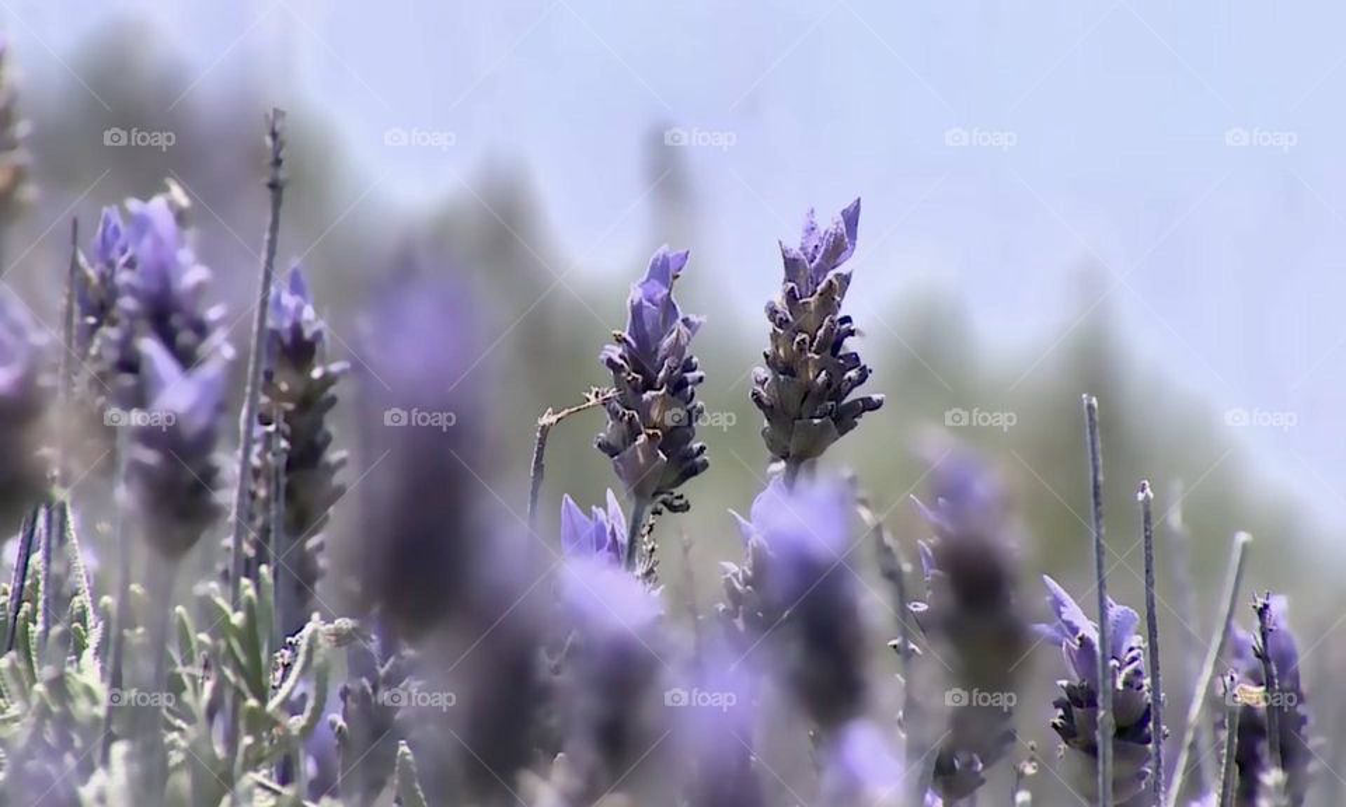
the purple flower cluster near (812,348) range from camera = 15.6 in
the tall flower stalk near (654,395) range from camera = 15.3 in
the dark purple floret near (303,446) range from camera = 14.8 in
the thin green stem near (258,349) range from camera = 12.1 in
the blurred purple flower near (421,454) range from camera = 11.4 in
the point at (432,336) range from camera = 11.3 in
